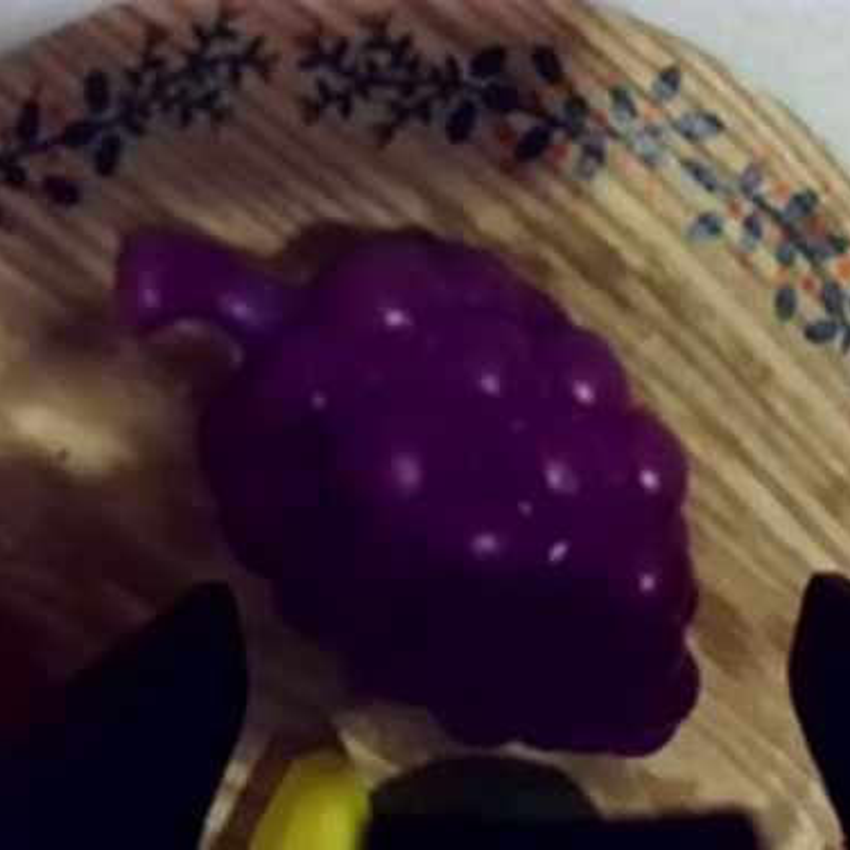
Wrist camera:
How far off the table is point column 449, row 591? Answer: Its height is 0.051 metres.
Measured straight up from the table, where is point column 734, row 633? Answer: Its height is 0.000 metres.
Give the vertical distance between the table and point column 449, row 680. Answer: It's 0.045 metres up.
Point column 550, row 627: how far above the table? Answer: Its height is 0.050 metres.
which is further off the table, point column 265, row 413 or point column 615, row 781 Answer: Point column 265, row 413 is higher.
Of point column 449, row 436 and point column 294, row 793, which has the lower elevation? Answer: Point column 294, row 793 is lower.
